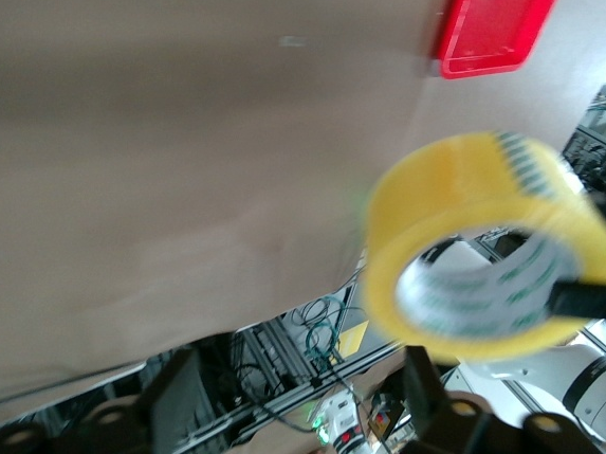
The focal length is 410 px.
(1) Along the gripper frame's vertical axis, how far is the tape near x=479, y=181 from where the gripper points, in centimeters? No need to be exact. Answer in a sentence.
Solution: The gripper's vertical error to the tape near x=479, y=181, expressed in its own frame, is 7 cm up.
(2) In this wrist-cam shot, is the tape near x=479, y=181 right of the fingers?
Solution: Yes
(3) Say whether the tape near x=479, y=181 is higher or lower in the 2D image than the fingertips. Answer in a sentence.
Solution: The tape near x=479, y=181 is higher in the 2D image.
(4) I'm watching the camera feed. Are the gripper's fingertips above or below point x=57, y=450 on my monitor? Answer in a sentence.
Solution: The gripper's fingertips appear above point x=57, y=450 in the image.
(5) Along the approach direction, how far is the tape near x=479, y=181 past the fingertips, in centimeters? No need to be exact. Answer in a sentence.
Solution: Along the gripper's pointing direction, the tape near x=479, y=181 lies ahead of the fingertips by 11 cm.
